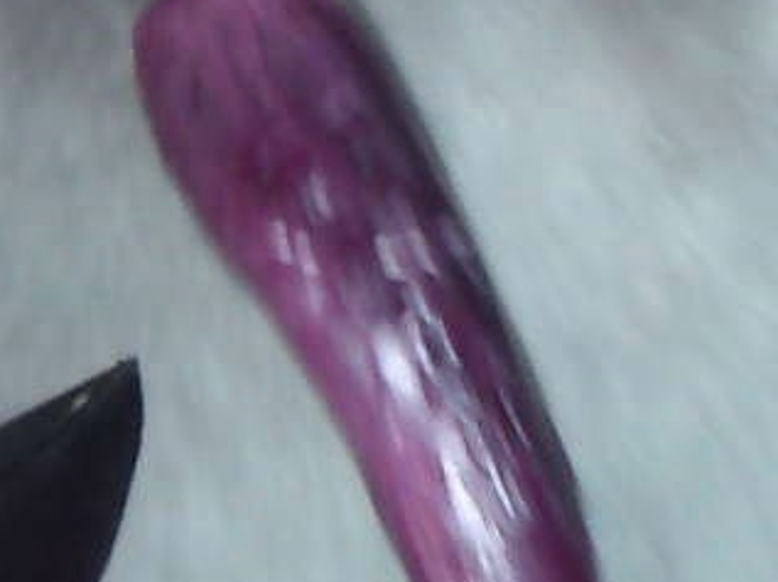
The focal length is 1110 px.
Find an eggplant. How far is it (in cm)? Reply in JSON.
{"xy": [366, 340], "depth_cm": 17.6}
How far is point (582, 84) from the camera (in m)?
0.21
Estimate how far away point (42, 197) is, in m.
0.20
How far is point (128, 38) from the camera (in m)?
0.20
